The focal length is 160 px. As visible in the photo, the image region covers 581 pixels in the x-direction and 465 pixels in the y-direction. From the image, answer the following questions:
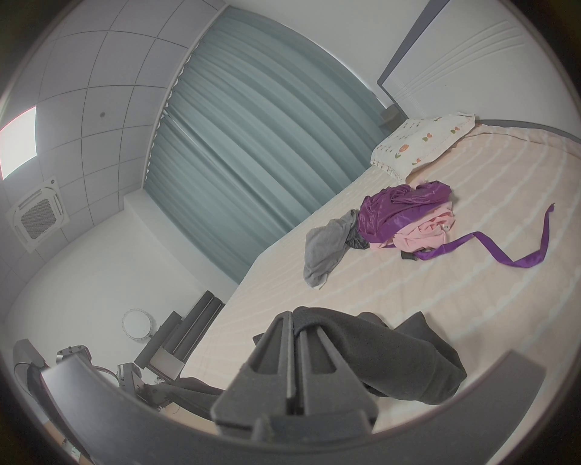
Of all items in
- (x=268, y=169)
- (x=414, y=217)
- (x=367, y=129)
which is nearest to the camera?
(x=414, y=217)

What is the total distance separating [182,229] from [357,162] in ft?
9.73

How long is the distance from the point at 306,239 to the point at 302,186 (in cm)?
113.8

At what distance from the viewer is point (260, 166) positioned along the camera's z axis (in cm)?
161.9

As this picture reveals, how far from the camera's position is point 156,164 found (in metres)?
1.99

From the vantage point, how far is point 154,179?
85.20 inches

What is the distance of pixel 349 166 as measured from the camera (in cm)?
139.9

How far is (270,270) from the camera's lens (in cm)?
103.7

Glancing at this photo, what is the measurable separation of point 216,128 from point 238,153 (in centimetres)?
42.6

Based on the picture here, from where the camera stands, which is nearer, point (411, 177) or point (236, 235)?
point (411, 177)

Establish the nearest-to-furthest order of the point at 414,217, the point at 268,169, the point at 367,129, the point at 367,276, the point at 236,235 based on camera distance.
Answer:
the point at 414,217, the point at 367,276, the point at 367,129, the point at 268,169, the point at 236,235

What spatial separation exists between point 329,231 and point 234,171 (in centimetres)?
159.2

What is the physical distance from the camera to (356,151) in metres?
1.32

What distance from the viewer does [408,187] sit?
0.39 meters

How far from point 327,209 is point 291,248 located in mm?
398

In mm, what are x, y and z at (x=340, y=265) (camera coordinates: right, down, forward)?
(167, 109, 501)

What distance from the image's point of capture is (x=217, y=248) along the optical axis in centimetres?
251.7

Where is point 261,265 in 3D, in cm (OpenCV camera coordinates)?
(-25.8, 28.9, 137.3)

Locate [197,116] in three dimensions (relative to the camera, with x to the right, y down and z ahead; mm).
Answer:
(-1133, -1419, 1456)

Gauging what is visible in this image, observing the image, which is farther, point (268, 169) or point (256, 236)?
point (256, 236)

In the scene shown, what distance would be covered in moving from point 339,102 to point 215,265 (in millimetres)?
3067

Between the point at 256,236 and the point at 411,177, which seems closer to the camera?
the point at 411,177

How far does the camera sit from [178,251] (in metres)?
2.38
